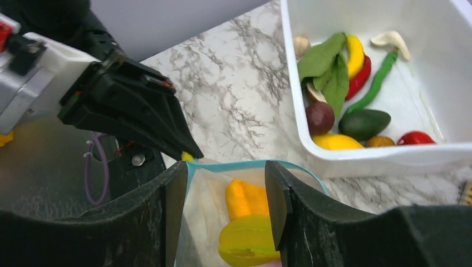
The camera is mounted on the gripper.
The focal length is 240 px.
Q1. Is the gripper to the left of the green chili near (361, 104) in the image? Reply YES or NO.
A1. YES

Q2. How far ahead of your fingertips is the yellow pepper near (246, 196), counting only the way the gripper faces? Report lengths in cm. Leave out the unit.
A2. 6.3

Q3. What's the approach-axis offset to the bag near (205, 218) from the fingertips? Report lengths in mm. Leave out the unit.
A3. 87

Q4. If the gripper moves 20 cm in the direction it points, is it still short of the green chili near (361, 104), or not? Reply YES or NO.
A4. YES

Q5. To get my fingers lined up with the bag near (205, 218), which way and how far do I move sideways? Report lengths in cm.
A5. left: 5.2

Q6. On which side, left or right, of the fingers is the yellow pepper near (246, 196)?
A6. right

